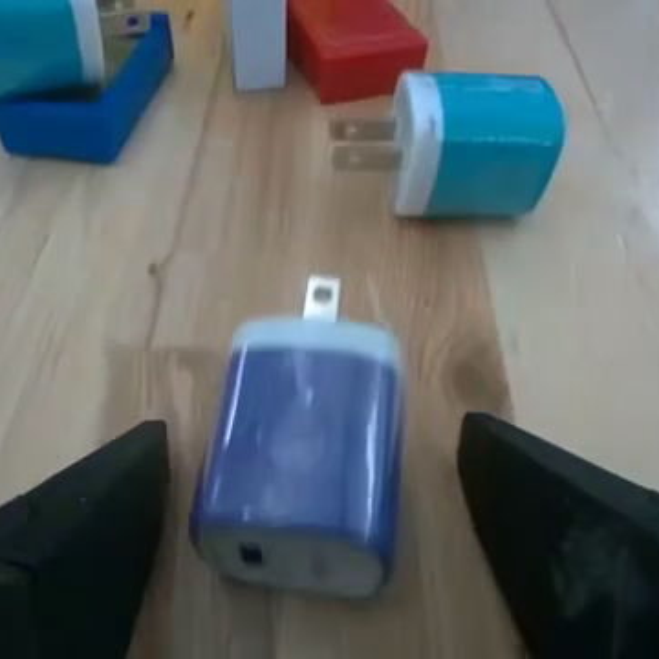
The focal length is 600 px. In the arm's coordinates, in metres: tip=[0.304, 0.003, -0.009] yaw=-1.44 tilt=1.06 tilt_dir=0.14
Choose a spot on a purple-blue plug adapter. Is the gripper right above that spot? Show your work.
Purple-blue plug adapter: at (299, 449)
Going straight down, the gripper lands at: (320, 438)
Error right in the picture ~ -0.005 m
Error up in the picture ~ -0.015 m
Picture right, in the arm's axes = (cos(yaw), sin(yaw)) = (cos(-1.44), sin(-1.44)) = (0.130, -0.991)
Picture up, in the arm's axes = (-sin(yaw), cos(yaw)) = (0.991, 0.130)
Move = error right * picture right + error up * picture up = -0.005 * (0.130, -0.991) + (-0.015) * (0.991, 0.130) = (-0.016, 0.003) m
New position = tip + move = (0.304, 0.003) + (-0.016, 0.003) = (0.288, 0.006) m
Distance to move = sqrt((-0.016)**2 + 0.003**2) = 0.016 m
Lined up (within 0.02 m)? 0.016 < 0.02, so yes
